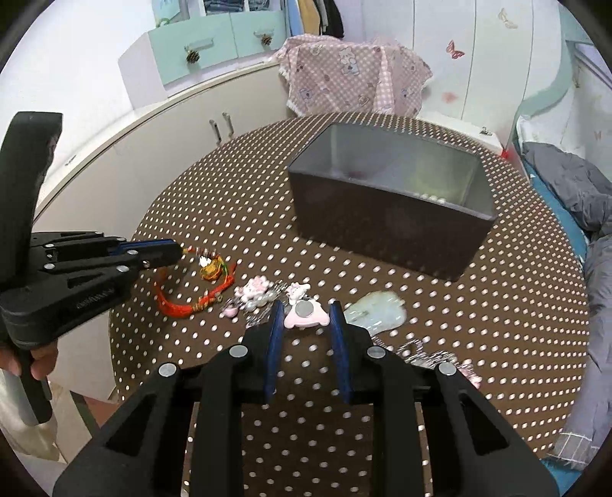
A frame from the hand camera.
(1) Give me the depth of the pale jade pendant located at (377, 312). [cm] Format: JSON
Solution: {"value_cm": 14.4}
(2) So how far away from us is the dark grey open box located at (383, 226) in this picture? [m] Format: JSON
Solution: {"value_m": 0.149}
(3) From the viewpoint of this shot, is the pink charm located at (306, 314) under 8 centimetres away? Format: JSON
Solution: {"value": false}
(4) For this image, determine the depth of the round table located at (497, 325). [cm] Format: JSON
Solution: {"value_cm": 12.6}
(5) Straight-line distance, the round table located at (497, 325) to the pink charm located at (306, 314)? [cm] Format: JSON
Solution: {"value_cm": 14.6}
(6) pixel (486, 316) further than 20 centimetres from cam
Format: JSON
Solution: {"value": false}
